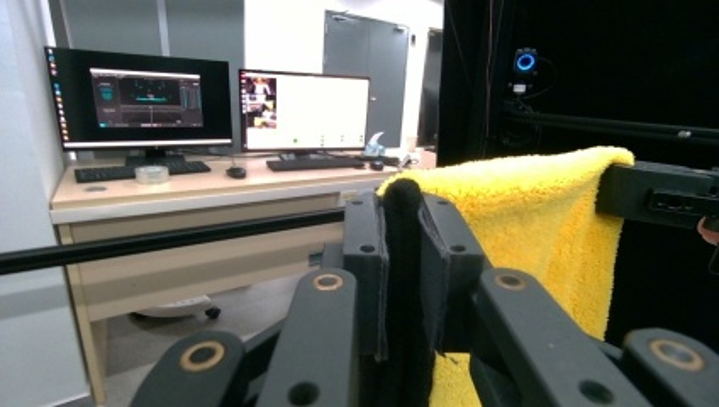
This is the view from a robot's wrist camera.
The spot at pixel (124, 31) sits 1.5 m from the camera.
distance from the spot at pixel (557, 70) to the spot at pixel (667, 29) is roughly 0.3 m
For the spot at pixel (38, 385) versus the spot at pixel (416, 55), the deeper object is the spot at pixel (416, 55).
The camera sees the spot at pixel (222, 178) at a depth of 1.4 m.
The 3D distance between the spot at pixel (222, 178) and the spot at pixel (124, 31) comes to 0.8 m.
Seen from the camera, the spot at pixel (411, 78) lies at a depth of 4.9 m.
In camera coordinates, the spot at pixel (667, 29) has a depth of 1.0 m.
